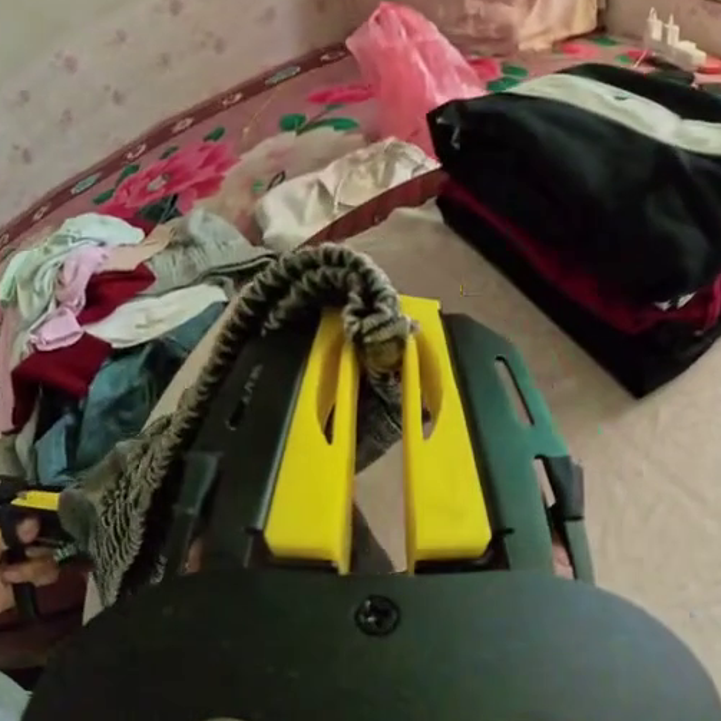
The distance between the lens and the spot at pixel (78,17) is 106 cm.
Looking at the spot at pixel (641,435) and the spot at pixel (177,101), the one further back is the spot at pixel (177,101).
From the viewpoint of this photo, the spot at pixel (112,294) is 47 cm away.
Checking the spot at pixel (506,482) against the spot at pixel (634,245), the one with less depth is the spot at pixel (506,482).
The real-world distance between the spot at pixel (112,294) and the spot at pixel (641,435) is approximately 61 cm.
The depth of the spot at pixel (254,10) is 135 cm.
